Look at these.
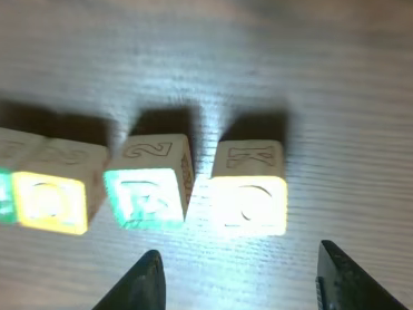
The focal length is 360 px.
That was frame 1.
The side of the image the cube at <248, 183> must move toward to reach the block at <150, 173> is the left.
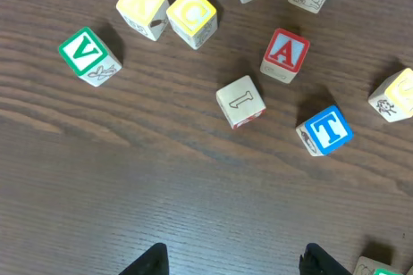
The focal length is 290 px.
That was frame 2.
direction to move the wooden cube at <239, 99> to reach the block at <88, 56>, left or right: left
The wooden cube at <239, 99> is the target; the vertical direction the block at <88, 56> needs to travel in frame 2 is down.
